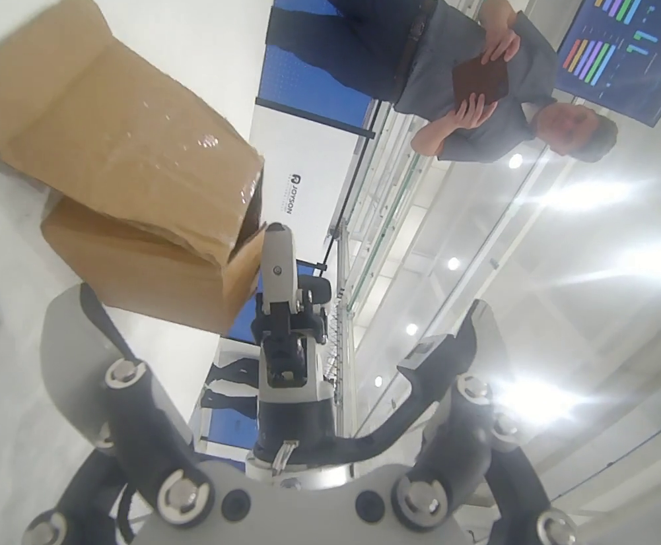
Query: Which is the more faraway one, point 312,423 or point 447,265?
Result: Point 447,265
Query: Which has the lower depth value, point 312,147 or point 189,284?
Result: Point 189,284
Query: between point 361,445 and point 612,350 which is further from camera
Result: Point 612,350
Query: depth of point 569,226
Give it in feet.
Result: 12.8 ft
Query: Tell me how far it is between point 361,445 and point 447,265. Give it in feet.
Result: 17.5 ft
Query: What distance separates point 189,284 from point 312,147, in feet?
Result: 10.0 ft
